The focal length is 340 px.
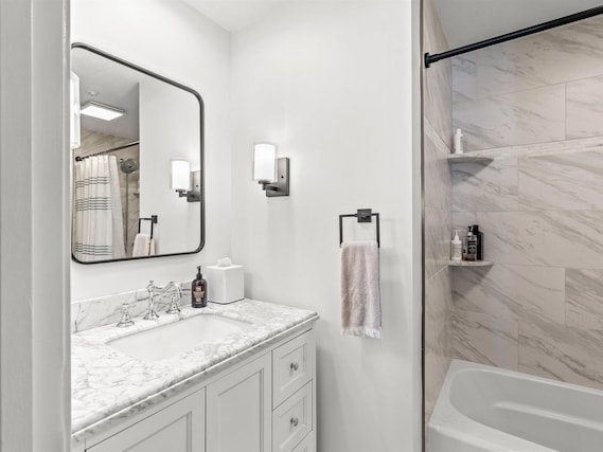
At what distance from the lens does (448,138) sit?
6.98 ft

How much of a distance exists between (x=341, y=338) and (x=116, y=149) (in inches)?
50.0

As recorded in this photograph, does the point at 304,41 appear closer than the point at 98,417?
No

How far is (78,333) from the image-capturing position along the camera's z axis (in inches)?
47.7

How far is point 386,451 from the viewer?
1.42 m

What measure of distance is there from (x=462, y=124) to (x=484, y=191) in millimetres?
466

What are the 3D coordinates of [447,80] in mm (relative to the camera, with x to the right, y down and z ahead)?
(912, -906, 2110)

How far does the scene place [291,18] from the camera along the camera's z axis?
169cm

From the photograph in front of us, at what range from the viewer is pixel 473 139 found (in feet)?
7.18

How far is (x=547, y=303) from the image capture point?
1.99 meters

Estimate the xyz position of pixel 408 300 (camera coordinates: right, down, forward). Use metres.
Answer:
(0.44, 0.30, 1.39)

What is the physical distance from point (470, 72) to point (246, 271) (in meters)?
1.91

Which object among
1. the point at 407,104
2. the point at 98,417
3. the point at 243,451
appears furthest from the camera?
the point at 407,104

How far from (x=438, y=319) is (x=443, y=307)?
19cm

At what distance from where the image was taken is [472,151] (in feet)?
7.20

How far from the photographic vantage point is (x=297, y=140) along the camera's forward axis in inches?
65.2

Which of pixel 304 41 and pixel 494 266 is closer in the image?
pixel 304 41

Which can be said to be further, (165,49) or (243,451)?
(165,49)

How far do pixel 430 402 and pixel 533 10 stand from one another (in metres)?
2.11

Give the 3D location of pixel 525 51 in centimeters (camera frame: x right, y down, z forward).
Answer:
(135, -106, 205)

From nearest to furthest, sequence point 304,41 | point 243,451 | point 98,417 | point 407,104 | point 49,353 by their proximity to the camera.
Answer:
point 49,353 → point 98,417 → point 243,451 → point 407,104 → point 304,41

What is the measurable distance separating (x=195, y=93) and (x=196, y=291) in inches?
39.2

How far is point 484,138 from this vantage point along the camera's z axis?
2150 millimetres
